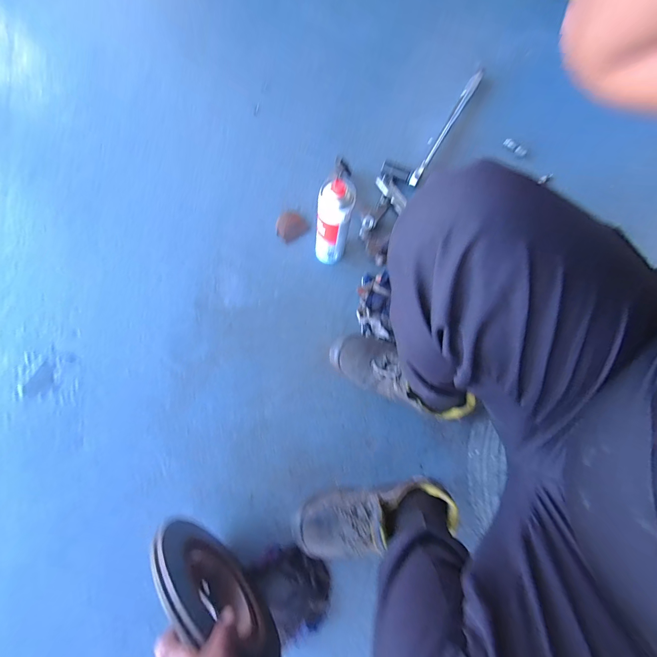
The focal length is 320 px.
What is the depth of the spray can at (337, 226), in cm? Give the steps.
Edges: (339, 178), (328, 265)
Physical size ≈ 17.2 cm
Size in the image = √((339 - 328)² + (265 - 178)²) = 88 px
Depth = focal length × physical size / size in the image = 320 × 17.2 / 88 = 62.5 cm
